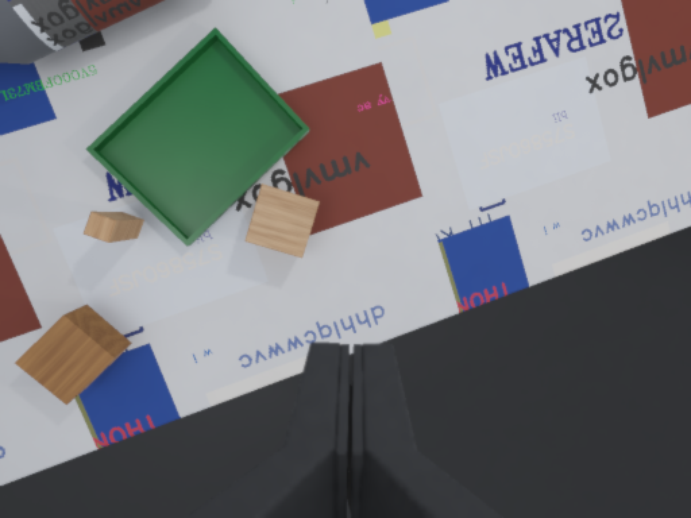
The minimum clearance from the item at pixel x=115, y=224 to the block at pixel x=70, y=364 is 2 in.
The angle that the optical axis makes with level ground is 80°.
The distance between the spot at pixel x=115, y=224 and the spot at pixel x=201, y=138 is 4 in.
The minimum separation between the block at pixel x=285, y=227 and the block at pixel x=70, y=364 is 5 in.
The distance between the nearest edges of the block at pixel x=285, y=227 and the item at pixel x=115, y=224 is 3 in.
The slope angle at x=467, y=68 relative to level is 0°.
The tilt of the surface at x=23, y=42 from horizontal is 70°.
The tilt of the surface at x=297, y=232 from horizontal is 0°.
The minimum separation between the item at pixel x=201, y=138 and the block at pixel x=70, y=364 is 3 in.
